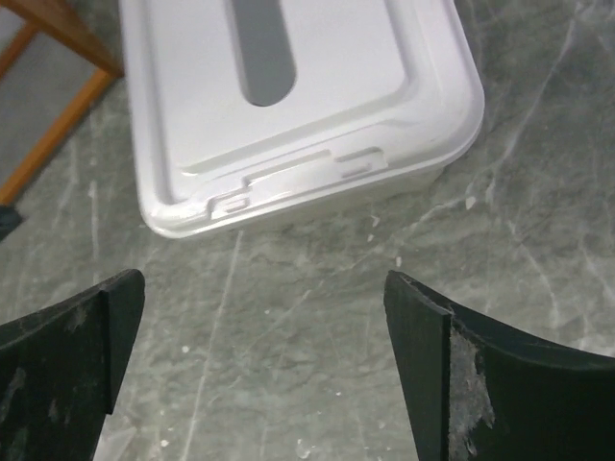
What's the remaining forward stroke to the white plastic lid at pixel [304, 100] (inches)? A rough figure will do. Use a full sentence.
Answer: The axial distance from the jaws to the white plastic lid at pixel [304, 100] is 5 in.
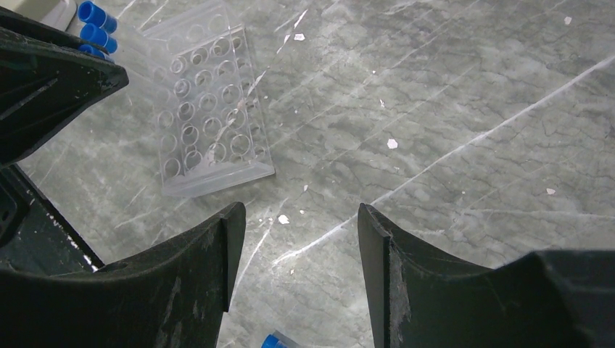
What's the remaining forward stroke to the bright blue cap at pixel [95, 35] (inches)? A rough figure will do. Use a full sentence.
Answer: The axial distance from the jaws to the bright blue cap at pixel [95, 35] is 4 in.
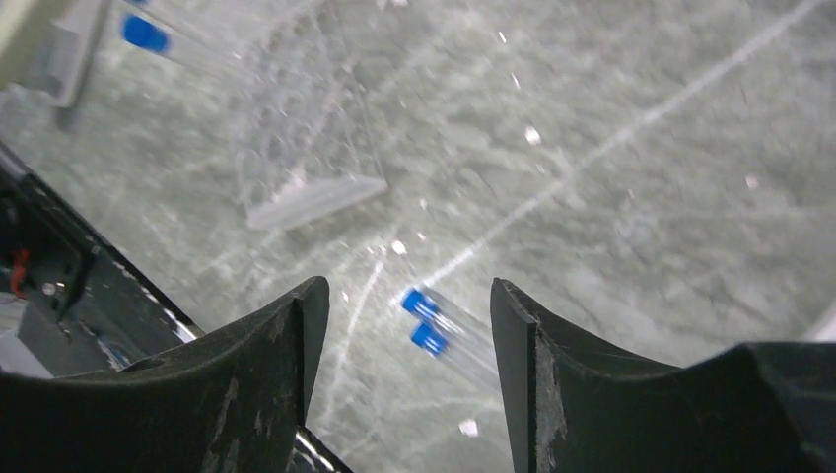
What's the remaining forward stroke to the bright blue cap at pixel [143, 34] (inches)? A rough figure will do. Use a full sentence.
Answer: The axial distance from the jaws to the bright blue cap at pixel [143, 34] is 5 in.
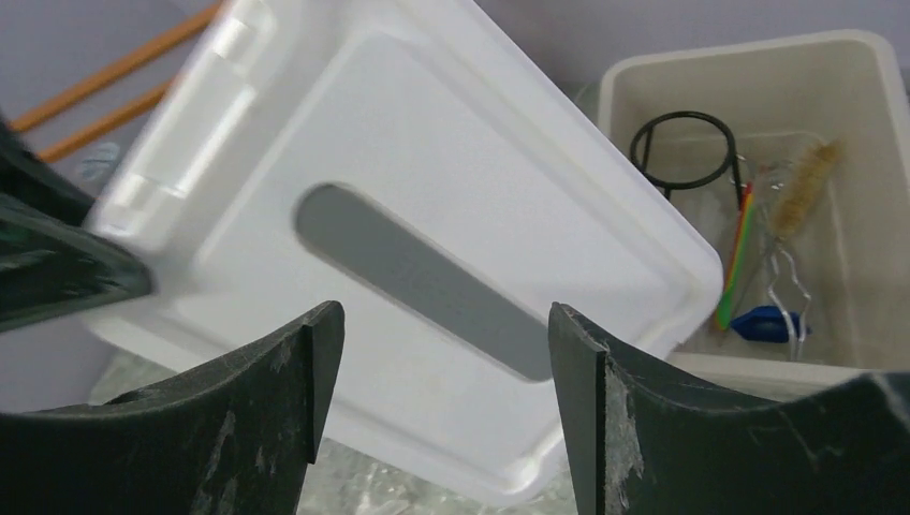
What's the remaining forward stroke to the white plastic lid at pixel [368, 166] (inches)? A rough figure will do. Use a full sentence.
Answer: The axial distance from the jaws to the white plastic lid at pixel [368, 166] is 3 in.
